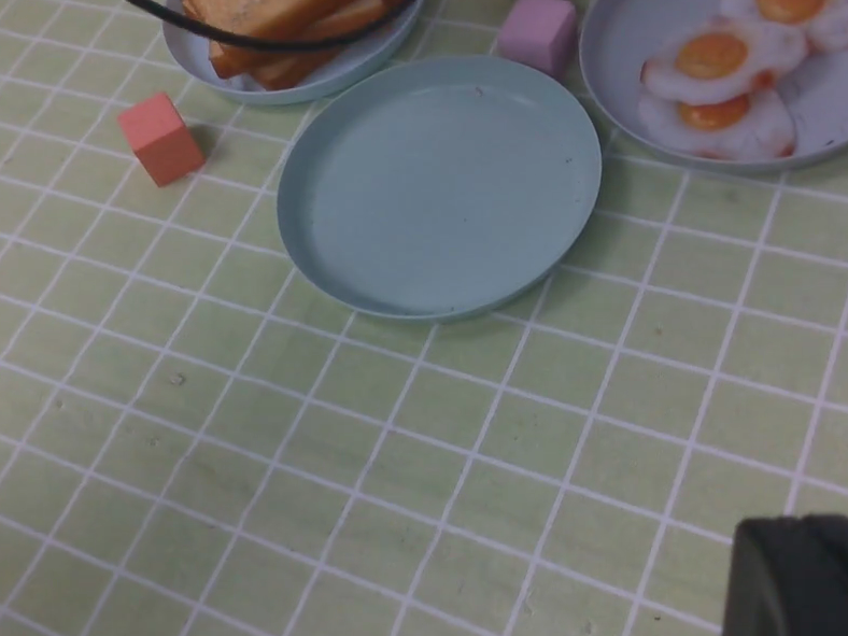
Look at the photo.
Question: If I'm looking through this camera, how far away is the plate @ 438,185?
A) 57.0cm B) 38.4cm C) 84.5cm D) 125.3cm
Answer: A) 57.0cm

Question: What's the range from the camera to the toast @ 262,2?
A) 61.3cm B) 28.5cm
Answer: A) 61.3cm

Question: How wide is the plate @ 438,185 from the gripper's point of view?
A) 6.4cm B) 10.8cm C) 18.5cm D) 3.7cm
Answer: C) 18.5cm

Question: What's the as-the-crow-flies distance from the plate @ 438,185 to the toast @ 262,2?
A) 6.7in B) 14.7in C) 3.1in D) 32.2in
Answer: A) 6.7in

